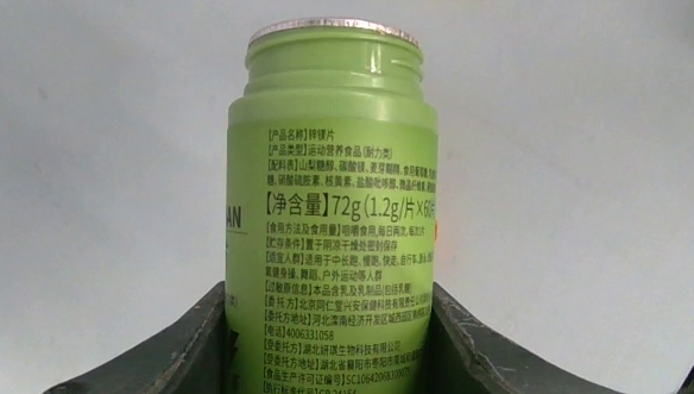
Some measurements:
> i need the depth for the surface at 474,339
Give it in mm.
99 millimeters, roughly.
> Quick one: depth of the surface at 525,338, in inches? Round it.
About 12 inches from the camera.
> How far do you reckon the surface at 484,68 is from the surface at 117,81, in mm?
Straight line: 258 millimeters.
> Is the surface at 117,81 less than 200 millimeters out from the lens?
no
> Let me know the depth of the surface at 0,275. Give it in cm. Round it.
Approximately 34 centimeters.
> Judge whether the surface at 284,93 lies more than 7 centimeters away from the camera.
yes
